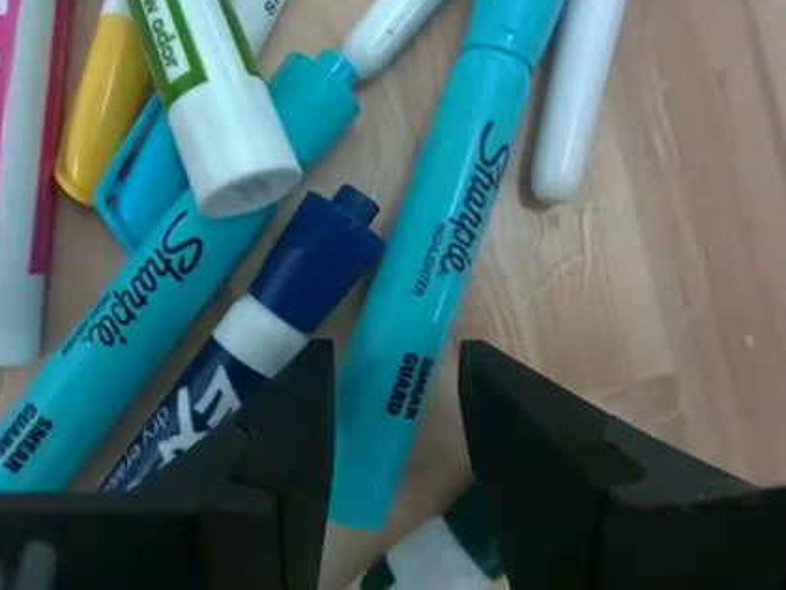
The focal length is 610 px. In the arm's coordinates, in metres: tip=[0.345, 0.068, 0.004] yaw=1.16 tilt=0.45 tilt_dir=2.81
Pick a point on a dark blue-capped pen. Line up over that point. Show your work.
Dark blue-capped pen: pixel (298, 281)
Where the gripper would land: (398, 359)
Offset right in the picture ~ -0.019 m
Offset up in the picture ~ 0.014 m
Picture right, in the arm's axes = (cos(yaw), sin(yaw)) = (cos(1.16), sin(1.16)) = (0.399, 0.917)
Picture up, in the arm's axes = (-sin(yaw), cos(yaw)) = (-0.917, 0.399)
Move = offset right * picture right + offset up * picture up = -0.019 * (0.399, 0.917) + 0.014 * (-0.917, 0.399) = (-0.020, -0.012) m
New position = tip + move = (0.345, 0.068) + (-0.020, -0.012) = (0.325, 0.056) m
Length of the move = sqrt((-0.020)**2 + (-0.012)**2) = 0.023 m
Lined up already (within 0.02 m)? 0.023 >= 0.02, so no
